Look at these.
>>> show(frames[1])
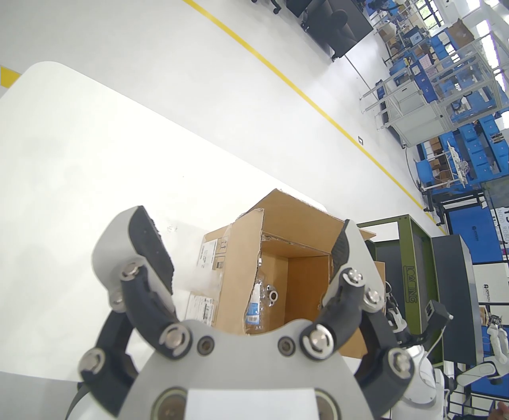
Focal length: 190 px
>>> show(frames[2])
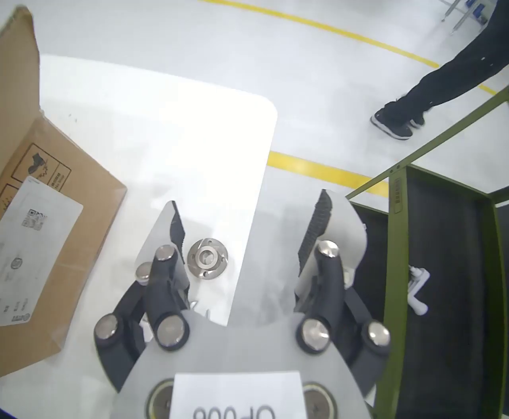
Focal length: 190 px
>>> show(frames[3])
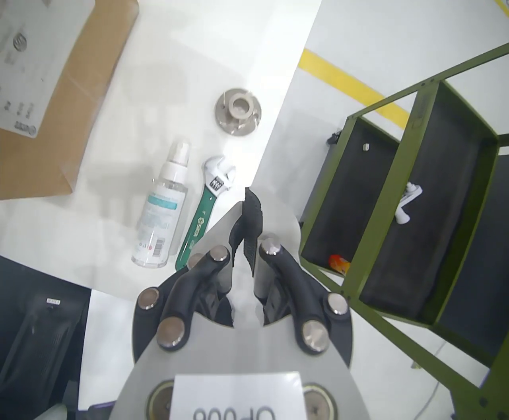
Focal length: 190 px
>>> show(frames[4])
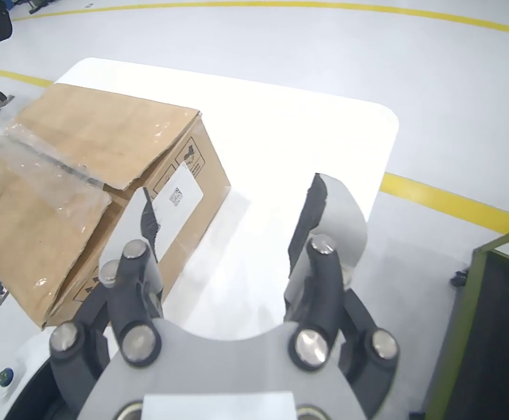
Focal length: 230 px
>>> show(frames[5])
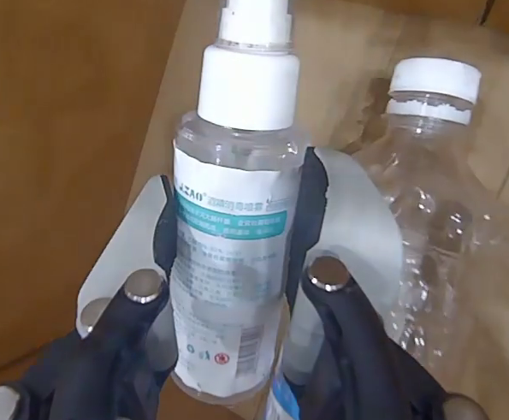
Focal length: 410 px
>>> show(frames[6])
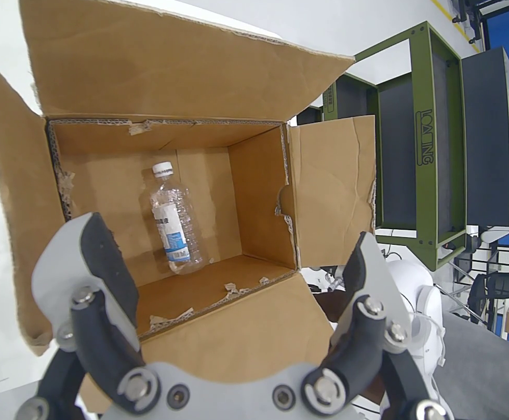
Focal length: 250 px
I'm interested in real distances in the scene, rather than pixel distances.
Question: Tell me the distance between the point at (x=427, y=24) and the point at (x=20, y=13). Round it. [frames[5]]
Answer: Around 16 centimetres.

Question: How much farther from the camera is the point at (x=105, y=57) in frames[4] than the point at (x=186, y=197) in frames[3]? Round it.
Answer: 158 centimetres.

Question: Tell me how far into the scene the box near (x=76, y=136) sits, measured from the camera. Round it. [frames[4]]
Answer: Around 25 centimetres.

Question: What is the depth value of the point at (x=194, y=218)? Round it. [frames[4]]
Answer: Around 30 centimetres.

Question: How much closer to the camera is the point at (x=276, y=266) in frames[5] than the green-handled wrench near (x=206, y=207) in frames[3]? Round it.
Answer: 12 centimetres.

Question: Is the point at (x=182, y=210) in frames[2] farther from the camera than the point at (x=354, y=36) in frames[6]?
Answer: No.

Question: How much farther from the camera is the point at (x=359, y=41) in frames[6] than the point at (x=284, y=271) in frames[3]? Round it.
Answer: 187 centimetres.

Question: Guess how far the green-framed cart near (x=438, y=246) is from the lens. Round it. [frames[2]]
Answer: Around 51 centimetres.

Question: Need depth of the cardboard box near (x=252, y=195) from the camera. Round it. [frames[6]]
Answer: Around 46 centimetres.

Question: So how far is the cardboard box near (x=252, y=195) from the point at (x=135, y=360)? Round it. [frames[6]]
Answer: Around 41 centimetres.

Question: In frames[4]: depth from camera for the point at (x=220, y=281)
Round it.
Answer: Around 32 centimetres.

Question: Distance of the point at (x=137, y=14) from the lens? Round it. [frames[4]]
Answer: Around 211 centimetres.

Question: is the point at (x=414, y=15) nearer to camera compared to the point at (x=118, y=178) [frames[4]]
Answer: No.

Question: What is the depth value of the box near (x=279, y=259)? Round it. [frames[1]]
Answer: Around 60 centimetres.

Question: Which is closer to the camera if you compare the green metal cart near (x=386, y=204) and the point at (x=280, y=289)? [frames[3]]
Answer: The point at (x=280, y=289).

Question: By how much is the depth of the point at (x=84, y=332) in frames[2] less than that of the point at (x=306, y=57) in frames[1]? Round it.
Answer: 215 centimetres.

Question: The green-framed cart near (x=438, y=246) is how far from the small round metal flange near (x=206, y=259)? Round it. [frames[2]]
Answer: Around 66 centimetres.

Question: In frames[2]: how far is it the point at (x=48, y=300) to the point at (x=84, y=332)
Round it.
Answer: Around 7 centimetres.

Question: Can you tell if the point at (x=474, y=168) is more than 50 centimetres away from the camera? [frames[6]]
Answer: Yes.

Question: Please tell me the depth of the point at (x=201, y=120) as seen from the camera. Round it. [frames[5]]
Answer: Around 11 centimetres.

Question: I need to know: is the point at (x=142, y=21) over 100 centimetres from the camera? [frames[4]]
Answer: Yes.

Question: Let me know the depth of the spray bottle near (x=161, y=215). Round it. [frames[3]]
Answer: Around 20 centimetres.

